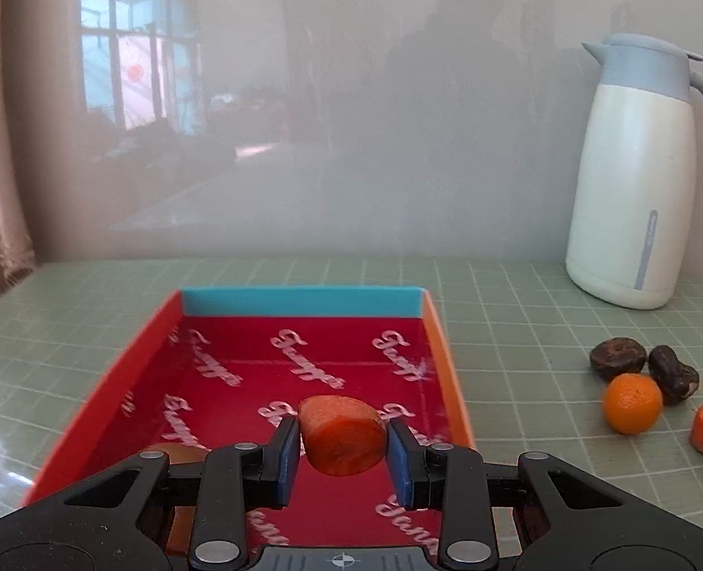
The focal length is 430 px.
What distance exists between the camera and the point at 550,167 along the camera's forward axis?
1.423ft

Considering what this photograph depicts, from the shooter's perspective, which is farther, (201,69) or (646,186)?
(201,69)

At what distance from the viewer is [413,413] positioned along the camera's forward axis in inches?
9.46

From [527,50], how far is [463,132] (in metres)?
0.122

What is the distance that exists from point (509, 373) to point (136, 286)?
366 millimetres

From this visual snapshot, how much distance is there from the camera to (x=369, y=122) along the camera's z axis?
1.454 ft

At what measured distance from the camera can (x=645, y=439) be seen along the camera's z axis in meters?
0.205

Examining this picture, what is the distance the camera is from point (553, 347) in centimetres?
30.3

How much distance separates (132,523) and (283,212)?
0.453 metres

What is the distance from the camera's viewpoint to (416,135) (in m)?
0.442

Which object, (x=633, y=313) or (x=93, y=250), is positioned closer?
(x=633, y=313)

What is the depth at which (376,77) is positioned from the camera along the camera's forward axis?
423 millimetres

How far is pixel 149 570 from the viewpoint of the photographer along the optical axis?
0.159 ft

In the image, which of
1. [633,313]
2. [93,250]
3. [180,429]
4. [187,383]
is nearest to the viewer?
[180,429]

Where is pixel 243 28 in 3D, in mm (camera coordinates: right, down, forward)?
(-119, -294, 412)

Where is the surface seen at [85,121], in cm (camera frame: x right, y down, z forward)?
(-35.3, -22.9, 46.6)

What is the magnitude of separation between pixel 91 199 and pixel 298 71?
0.330 metres
